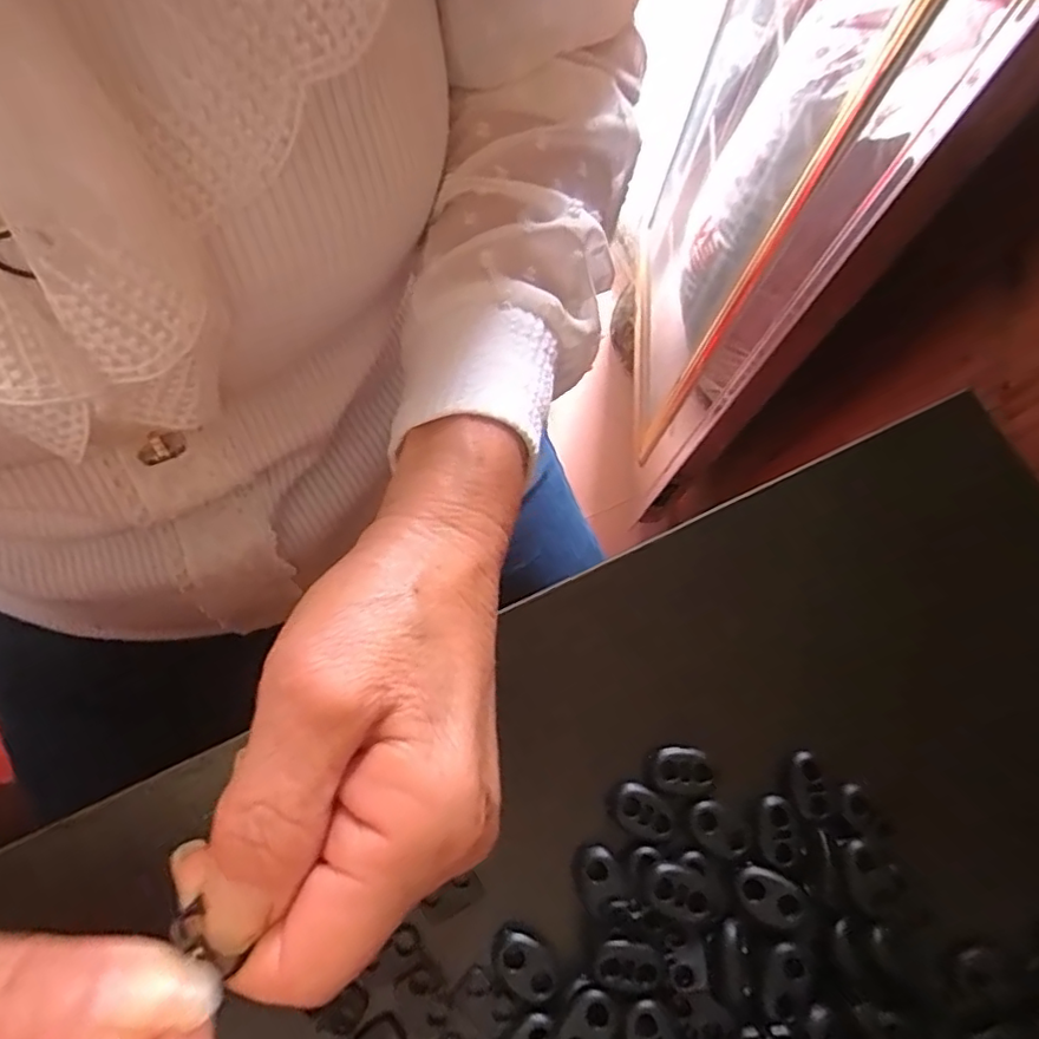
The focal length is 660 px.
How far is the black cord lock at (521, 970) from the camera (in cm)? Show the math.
Edge pixels: (524, 926), (525, 1003)
Actual span ≈ 2.2 cm
Apparent span = √((525 − 524)² + (1003 − 926)²) = 77 px
Depth = focal length × actual span / apparent span = 660 × 2.2 / 77 = 18.9 cm
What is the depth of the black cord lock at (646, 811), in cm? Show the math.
Edge pixels: (610, 812), (673, 813)
Actual span ≈ 2.0 cm
Apparent span = √((673 − 610)² + (813 − 812)²) = 63 px
Depth = focal length × actual span / apparent span = 660 × 2.0 / 63 = 21.0 cm
